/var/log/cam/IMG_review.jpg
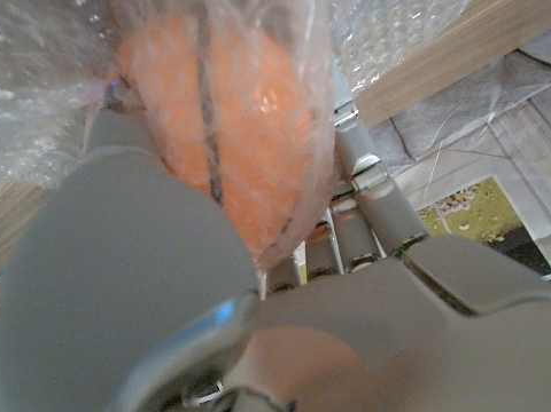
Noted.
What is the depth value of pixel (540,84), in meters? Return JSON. {"estimate_m": 0.354}
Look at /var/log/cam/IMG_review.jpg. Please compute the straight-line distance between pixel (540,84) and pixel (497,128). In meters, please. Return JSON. {"estimate_m": 0.078}
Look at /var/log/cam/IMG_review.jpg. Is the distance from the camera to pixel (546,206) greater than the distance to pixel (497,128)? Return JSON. {"estimate": false}
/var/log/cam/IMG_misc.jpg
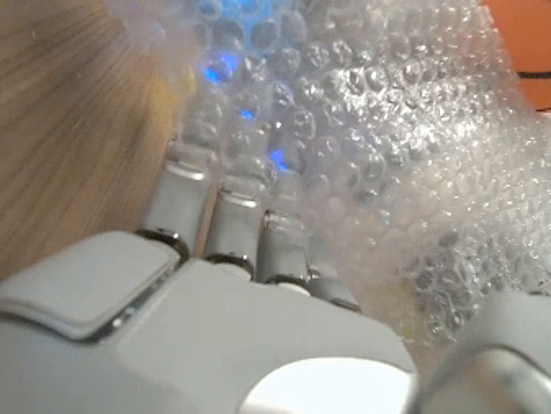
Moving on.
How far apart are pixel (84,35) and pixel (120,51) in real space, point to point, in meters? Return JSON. {"estimate_m": 0.058}
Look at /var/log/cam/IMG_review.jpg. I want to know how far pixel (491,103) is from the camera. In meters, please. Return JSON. {"estimate_m": 0.377}
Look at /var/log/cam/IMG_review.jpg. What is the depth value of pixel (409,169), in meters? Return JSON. {"estimate_m": 0.398}
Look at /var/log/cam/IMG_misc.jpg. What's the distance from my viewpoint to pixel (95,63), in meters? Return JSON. {"estimate_m": 0.290}
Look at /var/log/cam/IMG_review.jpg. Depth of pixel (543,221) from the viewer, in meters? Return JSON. {"estimate_m": 0.307}
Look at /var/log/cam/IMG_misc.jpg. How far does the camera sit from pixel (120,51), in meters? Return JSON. {"estimate_m": 0.347}
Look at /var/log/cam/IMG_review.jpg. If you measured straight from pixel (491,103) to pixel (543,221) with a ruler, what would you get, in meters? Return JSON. {"estimate_m": 0.178}
